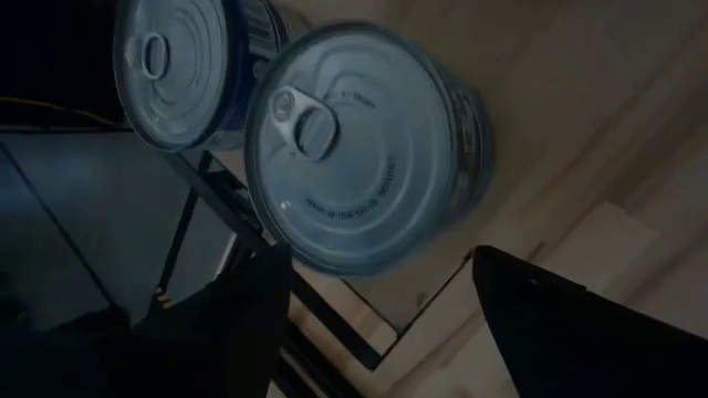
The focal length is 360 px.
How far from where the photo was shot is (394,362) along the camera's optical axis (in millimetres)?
363

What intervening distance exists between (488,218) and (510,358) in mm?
221

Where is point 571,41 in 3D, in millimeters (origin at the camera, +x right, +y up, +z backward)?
(151, 113, -249)

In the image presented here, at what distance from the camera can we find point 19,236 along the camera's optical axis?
9.694 feet

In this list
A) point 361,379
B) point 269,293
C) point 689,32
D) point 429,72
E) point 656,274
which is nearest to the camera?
point 269,293

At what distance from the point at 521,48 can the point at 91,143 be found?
2.666 meters

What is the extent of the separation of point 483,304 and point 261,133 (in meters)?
0.097

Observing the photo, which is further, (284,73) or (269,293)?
(284,73)

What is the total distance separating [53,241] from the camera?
266.2 cm

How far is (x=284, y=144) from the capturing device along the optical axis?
0.132m

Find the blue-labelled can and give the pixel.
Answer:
(360,149)

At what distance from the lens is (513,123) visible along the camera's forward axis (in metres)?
0.276

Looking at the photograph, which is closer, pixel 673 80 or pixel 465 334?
pixel 673 80

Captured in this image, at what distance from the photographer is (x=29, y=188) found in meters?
2.730

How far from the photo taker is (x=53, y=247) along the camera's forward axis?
2.675 m

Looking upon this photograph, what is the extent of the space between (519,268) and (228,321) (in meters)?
0.068

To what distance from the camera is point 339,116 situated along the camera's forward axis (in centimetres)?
12.5

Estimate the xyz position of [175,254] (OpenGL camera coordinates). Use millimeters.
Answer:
(-993, -289, -1952)
